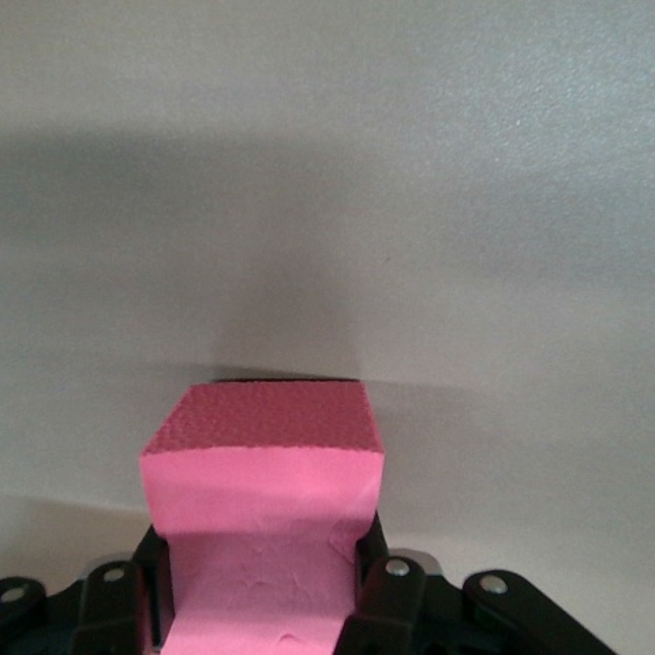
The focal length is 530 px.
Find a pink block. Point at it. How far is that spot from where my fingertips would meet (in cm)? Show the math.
Where the fingertips would meet: pixel (268, 522), depth ≈ 16.4 cm
Pink block: pixel (262, 471), depth ≈ 12.3 cm
Ahead = object depth − fingertip depth = 12.3 − 16.4 = -4.1 cm
Right of the fingertips ≈ 0.1 cm
Down from the fingertips ≈ -2.7 cm
Total distance = √(ahead² + right² + down²) = √((-4.1)² + 0.1² + (-2.7)²) = 4.9 cm
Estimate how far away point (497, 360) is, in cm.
17.5
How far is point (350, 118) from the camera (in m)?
0.16
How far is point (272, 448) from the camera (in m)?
0.12
